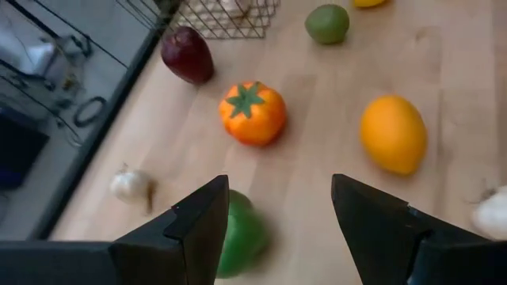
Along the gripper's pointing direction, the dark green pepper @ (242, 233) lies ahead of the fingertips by 3.3 in.
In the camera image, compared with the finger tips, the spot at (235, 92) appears higher.
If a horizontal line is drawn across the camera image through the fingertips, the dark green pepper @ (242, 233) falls below it.
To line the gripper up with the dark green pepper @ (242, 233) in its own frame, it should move 0.9 in left and 3.5 in down.
